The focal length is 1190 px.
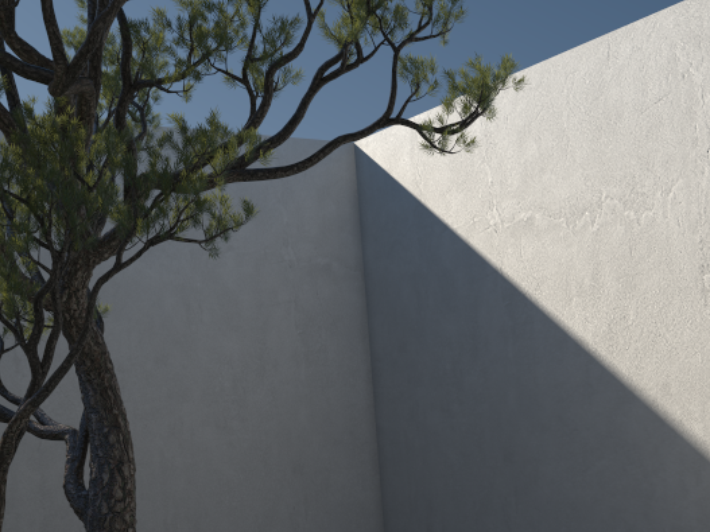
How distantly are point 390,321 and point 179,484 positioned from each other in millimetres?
1737

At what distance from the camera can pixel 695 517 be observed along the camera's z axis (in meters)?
5.67

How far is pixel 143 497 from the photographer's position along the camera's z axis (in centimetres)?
675

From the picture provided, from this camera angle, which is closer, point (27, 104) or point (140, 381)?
point (27, 104)

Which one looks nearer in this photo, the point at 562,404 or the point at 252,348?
the point at 562,404

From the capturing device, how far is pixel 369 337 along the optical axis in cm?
784

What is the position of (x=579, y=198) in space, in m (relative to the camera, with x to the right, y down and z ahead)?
(1.17, -0.35, 6.35)

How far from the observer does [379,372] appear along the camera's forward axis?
7.75 meters

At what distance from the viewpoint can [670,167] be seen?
19.3 ft

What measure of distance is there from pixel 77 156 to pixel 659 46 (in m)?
3.46

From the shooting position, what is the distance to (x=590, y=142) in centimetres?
630

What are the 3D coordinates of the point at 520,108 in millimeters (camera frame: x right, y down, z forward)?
(909, -861, 6733)

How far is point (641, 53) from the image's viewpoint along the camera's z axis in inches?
238

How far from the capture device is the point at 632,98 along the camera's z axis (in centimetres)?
608

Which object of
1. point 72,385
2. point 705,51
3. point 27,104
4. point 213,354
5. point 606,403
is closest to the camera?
point 27,104

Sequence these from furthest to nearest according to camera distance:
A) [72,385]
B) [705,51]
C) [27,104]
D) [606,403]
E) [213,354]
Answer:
[213,354] → [72,385] → [606,403] → [705,51] → [27,104]

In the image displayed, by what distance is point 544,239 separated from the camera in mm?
6552

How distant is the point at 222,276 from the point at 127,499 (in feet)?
12.5

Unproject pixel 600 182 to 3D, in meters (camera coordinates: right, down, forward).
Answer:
(1.25, -0.42, 6.24)

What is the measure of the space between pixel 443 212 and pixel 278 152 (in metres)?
1.17

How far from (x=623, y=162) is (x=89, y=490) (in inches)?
140

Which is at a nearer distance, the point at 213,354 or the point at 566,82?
the point at 566,82

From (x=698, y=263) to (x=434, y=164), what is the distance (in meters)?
2.07
